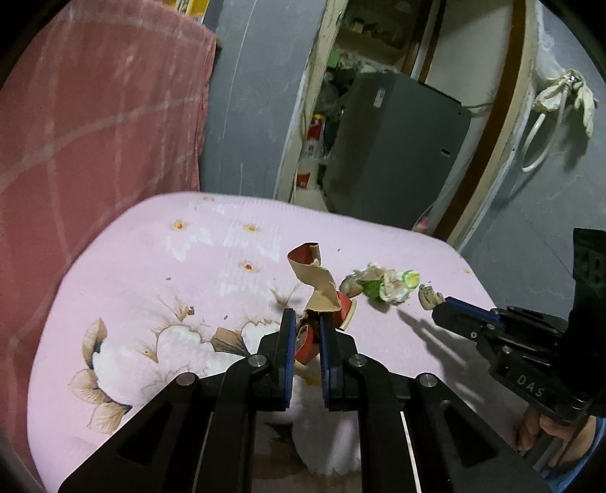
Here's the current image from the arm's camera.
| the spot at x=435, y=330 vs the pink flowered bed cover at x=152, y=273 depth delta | 3 centimetres |
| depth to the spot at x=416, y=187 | 104 centimetres |
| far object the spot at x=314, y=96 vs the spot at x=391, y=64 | the spot at x=391, y=64 |
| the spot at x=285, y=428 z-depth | 9 centimetres |
